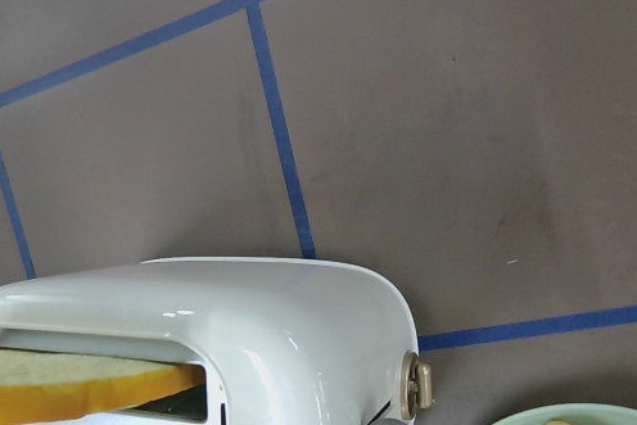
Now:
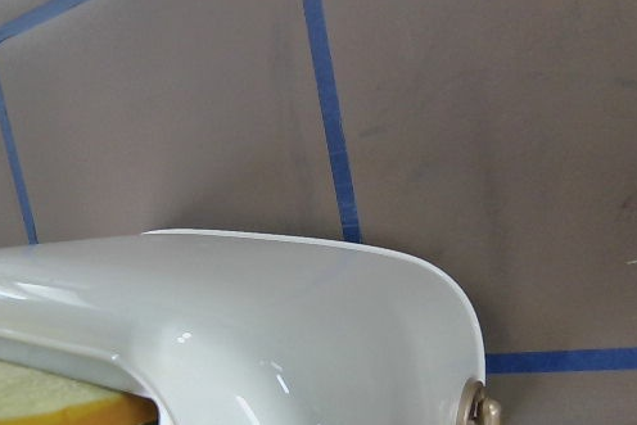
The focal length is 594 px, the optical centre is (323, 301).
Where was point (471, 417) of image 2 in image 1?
[411, 379]
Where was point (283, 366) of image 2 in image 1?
[294, 333]
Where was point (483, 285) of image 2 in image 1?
[409, 285]
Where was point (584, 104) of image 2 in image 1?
[469, 154]
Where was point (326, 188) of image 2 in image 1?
[287, 219]
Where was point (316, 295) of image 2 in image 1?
[300, 293]
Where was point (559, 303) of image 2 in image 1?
[463, 295]
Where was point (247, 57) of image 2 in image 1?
[219, 121]
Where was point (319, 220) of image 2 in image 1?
[282, 244]
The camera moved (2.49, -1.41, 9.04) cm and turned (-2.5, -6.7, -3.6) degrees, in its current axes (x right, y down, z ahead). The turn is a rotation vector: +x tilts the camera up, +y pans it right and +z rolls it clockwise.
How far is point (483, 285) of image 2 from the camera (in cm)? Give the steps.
Same point in image 1: (409, 285)
Lens distortion: small
With the camera's turn undone = (409, 285) rotated by (2.5, 6.7, 3.6) degrees = (483, 266)
Disparity in y = 266 - 285 = -19 px
Pixels from centre = 266 - 301 = -35 px
Depth = (focal length · move down - pixels from centre · move ahead) / disparity = (594 · (-1.41) - (-35) · 9.04) / (-19) = (-837.54 - (-316.4)) / (-19) = -521.14 / (-19) = 27.4 cm
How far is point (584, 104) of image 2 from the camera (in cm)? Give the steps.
Same point in image 1: (469, 154)
Lens distortion: small
With the camera's turn undone = (469, 154) rotated by (2.5, 6.7, 3.6) degrees = (558, 132)
Disparity in y = 132 - 104 = 28 px
Pixels from centre = 132 - 301 = -169 px
Depth = (focal length · move down - pixels from centre · move ahead) / disparity = (594 · (-1.41) - (-169) · 9.04) / 28 = (-837.54 - (-1527.76)) / 28 = 690.22 / 28 = 24.7 cm
